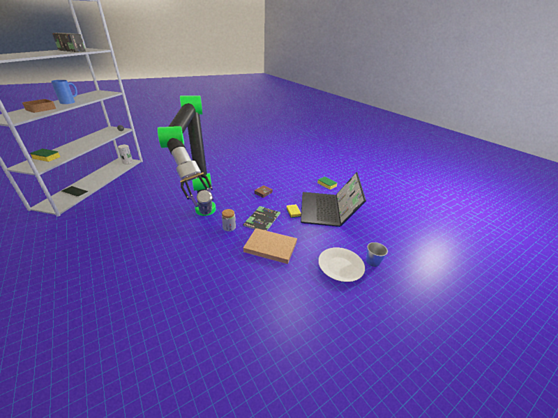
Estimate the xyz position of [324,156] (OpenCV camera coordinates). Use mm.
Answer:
(370, -426, 2154)

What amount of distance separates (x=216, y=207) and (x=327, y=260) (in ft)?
2.245

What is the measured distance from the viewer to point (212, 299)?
100.2cm

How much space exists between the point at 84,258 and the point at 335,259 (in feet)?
3.578

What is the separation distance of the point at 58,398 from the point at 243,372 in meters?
0.497

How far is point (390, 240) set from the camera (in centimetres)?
132.9

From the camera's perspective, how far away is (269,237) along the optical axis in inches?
49.66

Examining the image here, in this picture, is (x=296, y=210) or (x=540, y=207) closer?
(x=296, y=210)

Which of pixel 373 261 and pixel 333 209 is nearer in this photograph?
pixel 373 261

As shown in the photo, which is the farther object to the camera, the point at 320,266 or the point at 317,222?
the point at 317,222

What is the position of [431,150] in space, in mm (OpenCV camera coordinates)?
(1362, -527, 2379)

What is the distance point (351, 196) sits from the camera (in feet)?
4.754

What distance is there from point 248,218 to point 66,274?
0.800 meters

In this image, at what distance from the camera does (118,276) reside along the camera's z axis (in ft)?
3.511

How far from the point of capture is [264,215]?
1437 mm

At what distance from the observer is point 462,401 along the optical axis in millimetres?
761

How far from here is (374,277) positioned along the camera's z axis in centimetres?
112.6
